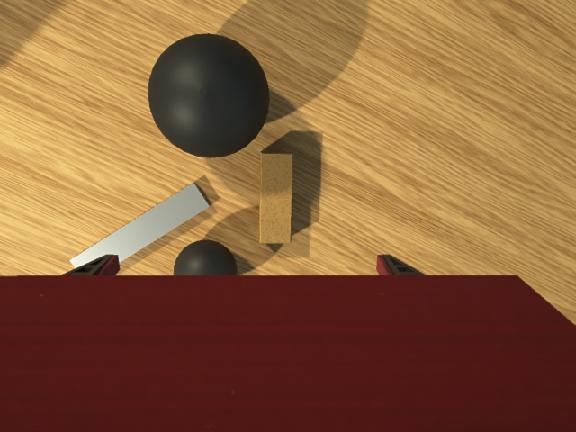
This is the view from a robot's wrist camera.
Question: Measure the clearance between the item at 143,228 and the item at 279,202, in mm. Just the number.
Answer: 33

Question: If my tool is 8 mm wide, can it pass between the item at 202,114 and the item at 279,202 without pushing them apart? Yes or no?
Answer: Yes.

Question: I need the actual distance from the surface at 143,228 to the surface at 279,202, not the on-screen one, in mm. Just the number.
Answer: 90

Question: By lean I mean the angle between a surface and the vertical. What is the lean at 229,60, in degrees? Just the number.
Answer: 53

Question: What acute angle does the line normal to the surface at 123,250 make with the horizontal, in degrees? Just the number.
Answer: 90

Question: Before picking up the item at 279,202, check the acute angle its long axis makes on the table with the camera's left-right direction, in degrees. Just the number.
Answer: 88

